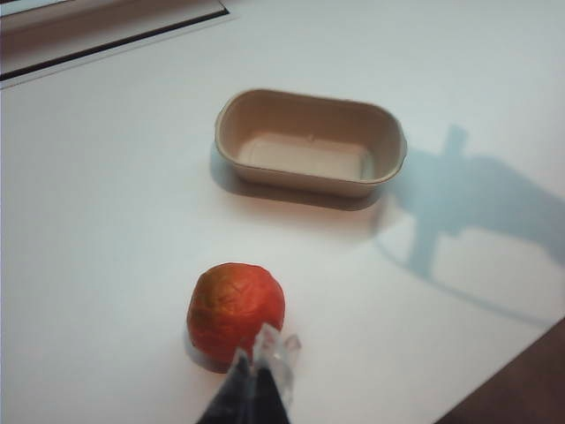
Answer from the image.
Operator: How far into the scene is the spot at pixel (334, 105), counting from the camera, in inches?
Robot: Roughly 17.2 inches.
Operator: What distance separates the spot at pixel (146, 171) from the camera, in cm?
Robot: Roughly 42.6 centimetres.
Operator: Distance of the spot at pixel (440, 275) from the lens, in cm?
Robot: Estimated at 37.6 centimetres.
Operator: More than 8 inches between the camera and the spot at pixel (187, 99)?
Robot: yep
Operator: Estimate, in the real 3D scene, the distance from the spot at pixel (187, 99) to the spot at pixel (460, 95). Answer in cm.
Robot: Estimated: 34.6 centimetres.
